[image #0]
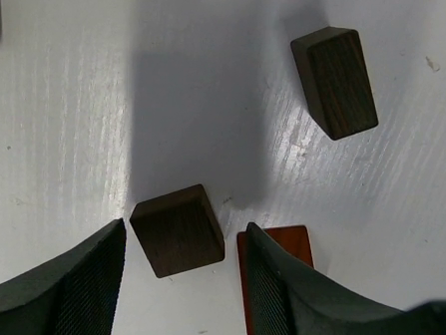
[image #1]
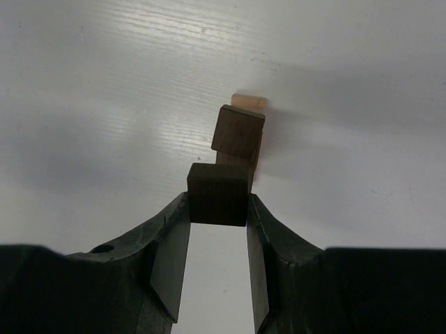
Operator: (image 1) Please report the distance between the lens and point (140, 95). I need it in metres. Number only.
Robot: 0.271
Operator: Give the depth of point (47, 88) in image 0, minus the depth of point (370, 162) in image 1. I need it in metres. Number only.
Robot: -0.122
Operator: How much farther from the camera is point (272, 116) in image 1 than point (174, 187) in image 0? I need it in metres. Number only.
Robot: 0.103
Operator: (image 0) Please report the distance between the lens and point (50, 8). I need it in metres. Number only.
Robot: 0.133
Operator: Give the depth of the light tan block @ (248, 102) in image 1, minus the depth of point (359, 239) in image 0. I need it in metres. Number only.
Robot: 0.078
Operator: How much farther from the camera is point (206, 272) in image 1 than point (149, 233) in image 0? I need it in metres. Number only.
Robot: 0.192
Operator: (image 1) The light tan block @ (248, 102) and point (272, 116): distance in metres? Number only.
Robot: 0.029
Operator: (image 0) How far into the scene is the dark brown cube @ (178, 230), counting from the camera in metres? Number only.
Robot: 0.148
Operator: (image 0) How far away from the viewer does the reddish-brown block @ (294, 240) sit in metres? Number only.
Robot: 0.164
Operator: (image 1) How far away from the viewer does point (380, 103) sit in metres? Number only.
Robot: 0.244
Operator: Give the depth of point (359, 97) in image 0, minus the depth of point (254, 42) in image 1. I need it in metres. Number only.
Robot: -0.124
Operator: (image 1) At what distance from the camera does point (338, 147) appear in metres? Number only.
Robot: 0.263
